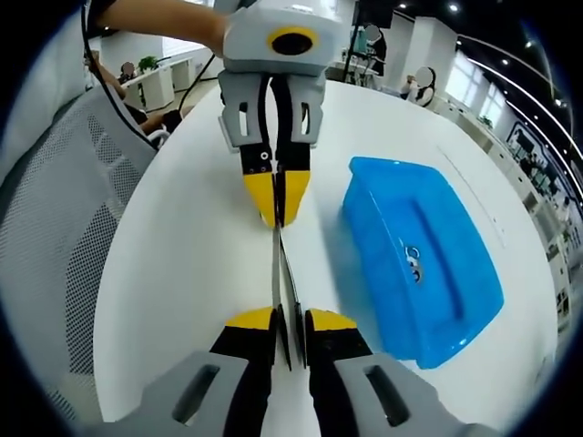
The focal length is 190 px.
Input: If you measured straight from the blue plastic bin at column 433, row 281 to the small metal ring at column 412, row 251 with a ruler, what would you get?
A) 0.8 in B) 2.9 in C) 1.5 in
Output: C) 1.5 in
